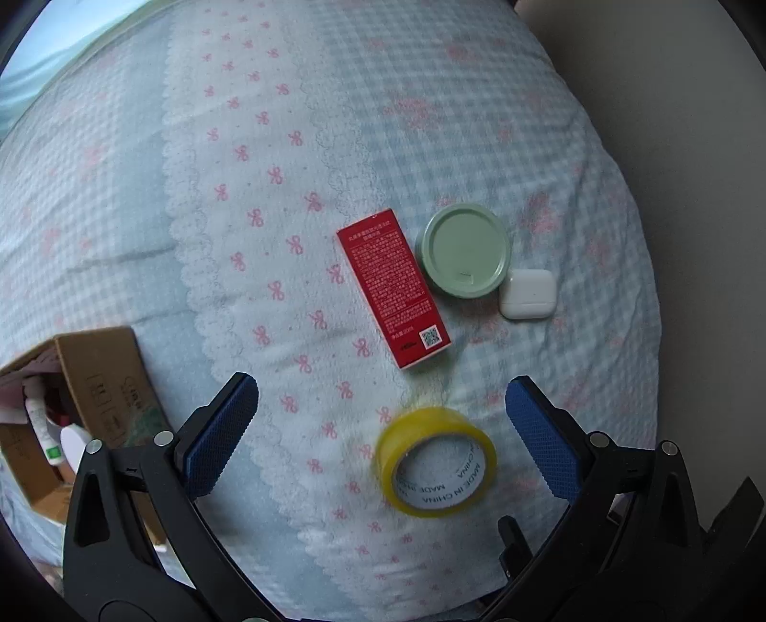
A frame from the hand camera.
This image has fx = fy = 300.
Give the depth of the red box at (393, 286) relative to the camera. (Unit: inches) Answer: approx. 7.6 in
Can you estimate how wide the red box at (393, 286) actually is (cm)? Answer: approx. 4.1 cm
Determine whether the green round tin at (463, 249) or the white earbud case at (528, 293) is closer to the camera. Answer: the green round tin
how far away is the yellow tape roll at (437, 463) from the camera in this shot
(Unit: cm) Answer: approx. 23.4 cm
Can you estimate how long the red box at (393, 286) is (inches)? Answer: approx. 4.0 in
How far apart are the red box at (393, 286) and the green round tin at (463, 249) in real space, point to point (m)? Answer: approx. 0.057 m
